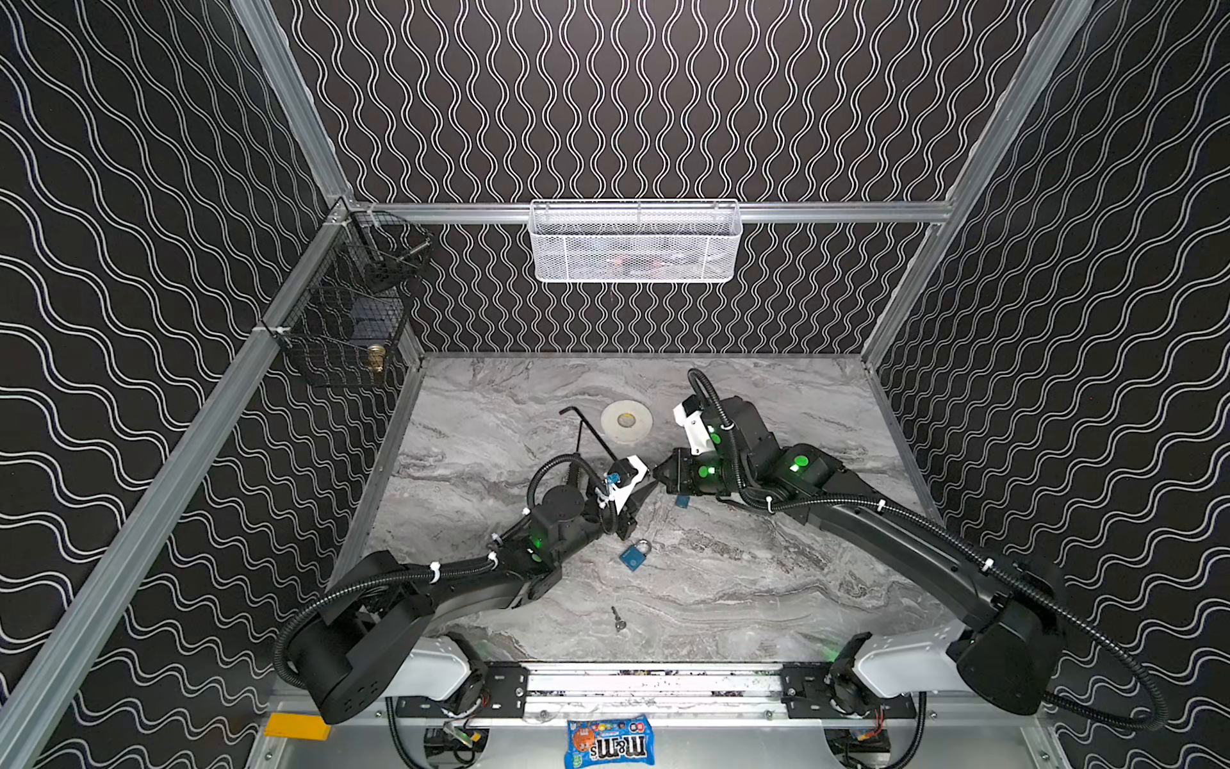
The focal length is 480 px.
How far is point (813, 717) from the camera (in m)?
0.731
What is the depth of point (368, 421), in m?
1.048
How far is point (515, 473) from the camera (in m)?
1.009
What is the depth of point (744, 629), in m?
0.820
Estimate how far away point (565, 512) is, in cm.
62.6
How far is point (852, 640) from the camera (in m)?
0.704
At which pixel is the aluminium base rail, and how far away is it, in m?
(557, 692), 0.768 m
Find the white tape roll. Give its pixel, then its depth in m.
(627, 422), 1.088 m
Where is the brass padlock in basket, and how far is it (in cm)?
(375, 351), 82.5 cm
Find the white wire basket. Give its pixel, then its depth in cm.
(658, 243), 61.7 cm
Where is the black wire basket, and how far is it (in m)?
(346, 326), 0.952 m
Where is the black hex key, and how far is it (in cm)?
(572, 408), 111.7 cm
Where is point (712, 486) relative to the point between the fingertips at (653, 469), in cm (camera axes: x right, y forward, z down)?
7.0, -12.0, 0.7
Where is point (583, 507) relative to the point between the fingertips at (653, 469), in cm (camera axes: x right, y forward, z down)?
-10.3, -13.4, 3.3
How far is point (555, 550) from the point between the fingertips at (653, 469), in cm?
20.9
